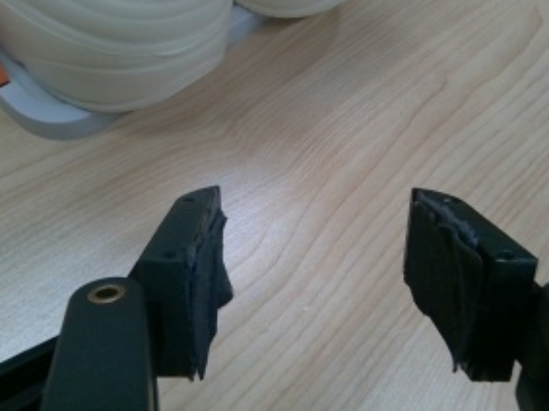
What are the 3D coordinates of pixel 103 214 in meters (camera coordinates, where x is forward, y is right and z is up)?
(0.168, -0.068, -0.004)

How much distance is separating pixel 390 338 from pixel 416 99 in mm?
138

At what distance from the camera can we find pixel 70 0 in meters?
0.133

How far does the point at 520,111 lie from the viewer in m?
0.264

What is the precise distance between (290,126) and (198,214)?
13.2cm

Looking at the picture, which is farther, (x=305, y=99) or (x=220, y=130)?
(x=305, y=99)

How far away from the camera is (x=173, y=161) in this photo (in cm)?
18.6

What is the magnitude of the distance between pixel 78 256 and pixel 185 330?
102mm

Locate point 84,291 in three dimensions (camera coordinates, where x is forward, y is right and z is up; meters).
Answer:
(0.070, -0.032, -0.015)

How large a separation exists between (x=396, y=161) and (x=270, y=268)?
9.2 cm

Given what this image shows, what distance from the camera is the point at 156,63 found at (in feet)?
0.495

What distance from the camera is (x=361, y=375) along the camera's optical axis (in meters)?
0.168

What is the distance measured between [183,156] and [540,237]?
0.191m

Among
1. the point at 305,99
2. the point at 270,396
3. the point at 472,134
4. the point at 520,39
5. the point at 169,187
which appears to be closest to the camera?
the point at 270,396

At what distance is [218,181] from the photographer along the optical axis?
0.617ft

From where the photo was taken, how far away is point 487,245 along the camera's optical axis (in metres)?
0.073

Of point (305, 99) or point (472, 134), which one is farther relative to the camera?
point (472, 134)

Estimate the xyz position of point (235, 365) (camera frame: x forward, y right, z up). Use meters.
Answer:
(0.157, -0.015, -0.060)

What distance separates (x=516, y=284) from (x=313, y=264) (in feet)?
0.382

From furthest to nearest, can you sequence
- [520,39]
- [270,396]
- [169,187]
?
1. [520,39]
2. [169,187]
3. [270,396]

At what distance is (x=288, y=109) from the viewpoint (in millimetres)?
215

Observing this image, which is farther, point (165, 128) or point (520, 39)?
point (520, 39)

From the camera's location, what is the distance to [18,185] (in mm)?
164
